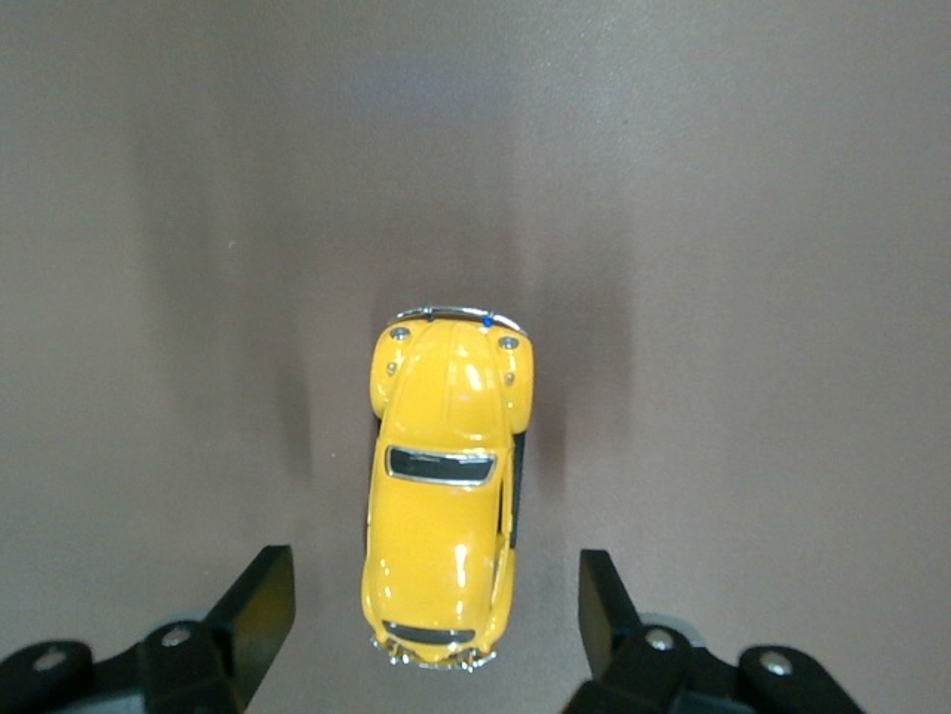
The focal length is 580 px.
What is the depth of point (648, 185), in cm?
16.9
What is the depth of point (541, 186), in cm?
17.1
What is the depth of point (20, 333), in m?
0.18
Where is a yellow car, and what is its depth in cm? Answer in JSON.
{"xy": [453, 368], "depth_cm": 16.0}
